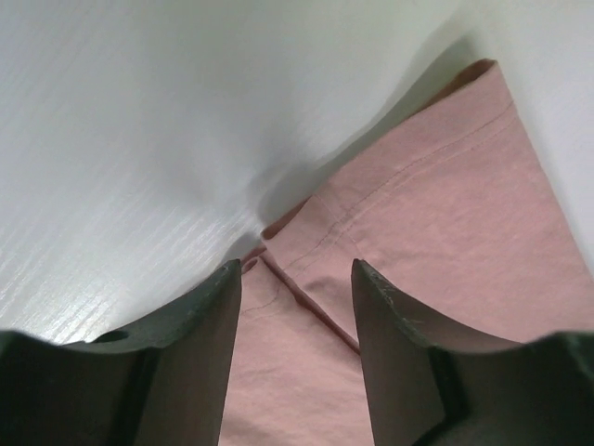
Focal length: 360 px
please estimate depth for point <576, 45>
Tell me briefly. From the viewpoint of this photo, point <576, 45> is 6.1 inches away.
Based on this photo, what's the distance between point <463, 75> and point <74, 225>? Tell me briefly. A straight line from point <463, 75> to point <74, 225> would be 7.0 inches long.
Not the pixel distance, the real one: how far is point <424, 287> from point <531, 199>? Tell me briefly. Measured point to point, point <424, 287> and point <531, 199> are 2.7 inches apart.
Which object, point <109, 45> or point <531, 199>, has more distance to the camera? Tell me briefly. Comparing point <531, 199> and point <109, 45>, the more distant object is point <531, 199>.
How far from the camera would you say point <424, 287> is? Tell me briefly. Point <424, 287> has a depth from the camera of 7.6 inches.
